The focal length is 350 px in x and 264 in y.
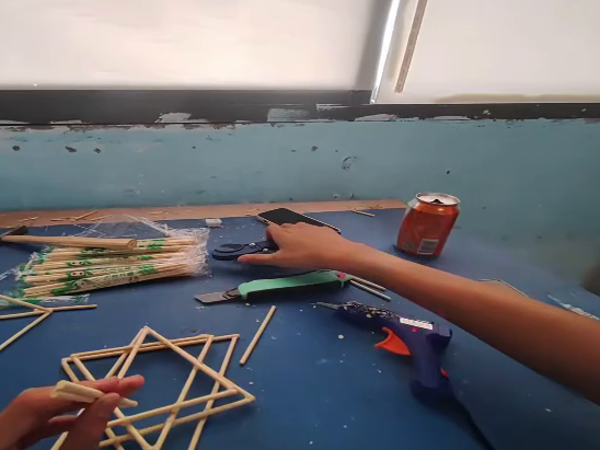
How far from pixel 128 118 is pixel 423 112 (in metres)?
0.600

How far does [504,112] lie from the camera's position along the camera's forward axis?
836mm

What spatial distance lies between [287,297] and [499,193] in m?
0.808

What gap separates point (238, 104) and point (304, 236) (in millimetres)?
408

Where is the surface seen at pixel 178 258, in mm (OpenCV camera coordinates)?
(-164, 60, 447)

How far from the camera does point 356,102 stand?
2.384ft

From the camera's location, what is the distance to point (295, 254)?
1.380ft

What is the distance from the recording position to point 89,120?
579 millimetres

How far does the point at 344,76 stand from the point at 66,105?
0.525 meters

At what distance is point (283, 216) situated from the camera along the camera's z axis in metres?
0.651

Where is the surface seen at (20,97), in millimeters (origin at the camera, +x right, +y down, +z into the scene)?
(-492, -301, 526)

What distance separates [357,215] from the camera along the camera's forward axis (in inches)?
27.16

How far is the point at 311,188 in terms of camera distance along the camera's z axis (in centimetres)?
81.3

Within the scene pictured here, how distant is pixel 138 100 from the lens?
58.9cm

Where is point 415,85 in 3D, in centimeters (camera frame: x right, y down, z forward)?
(22.7, -37.4, 75.2)

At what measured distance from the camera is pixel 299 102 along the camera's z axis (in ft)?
2.250

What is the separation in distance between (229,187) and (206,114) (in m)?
0.204

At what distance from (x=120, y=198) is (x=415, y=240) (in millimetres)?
567
